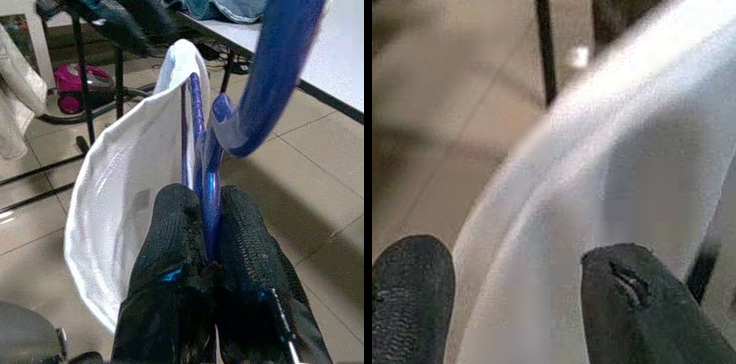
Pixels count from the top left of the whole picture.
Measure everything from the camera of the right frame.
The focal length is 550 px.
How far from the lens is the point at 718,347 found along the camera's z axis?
0.07m

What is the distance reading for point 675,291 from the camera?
0.258 feet

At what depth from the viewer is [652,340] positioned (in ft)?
0.22

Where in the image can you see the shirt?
(679, 156)

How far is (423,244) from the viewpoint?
0.291 feet

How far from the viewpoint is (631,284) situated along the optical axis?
0.08 m

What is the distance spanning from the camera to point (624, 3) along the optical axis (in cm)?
93.6

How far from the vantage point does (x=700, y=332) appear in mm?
70
